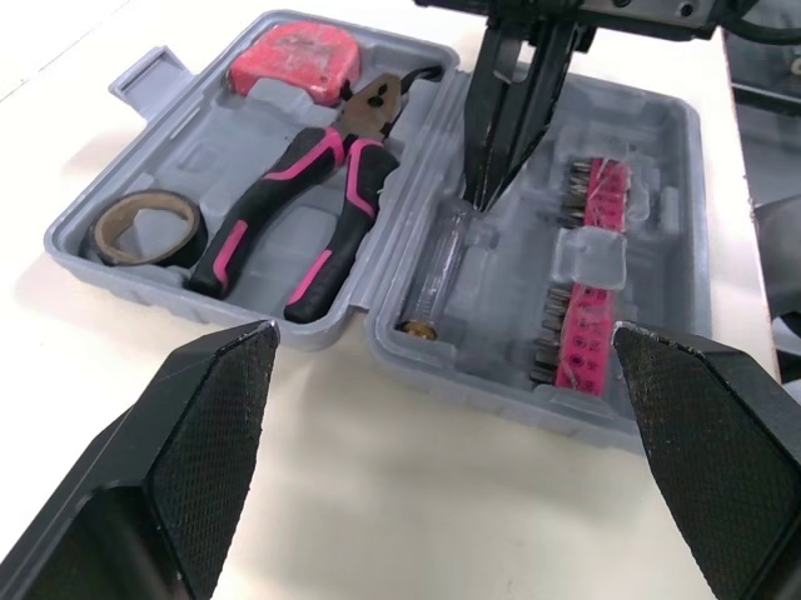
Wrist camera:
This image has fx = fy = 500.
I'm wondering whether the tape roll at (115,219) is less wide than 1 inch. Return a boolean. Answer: False
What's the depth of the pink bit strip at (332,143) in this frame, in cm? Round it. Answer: The camera is 22 centimeters from the pink bit strip at (332,143).
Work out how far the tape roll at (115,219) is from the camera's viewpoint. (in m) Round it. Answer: Looks like 0.20 meters.
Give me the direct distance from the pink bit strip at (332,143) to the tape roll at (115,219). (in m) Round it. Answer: roughly 0.10 meters
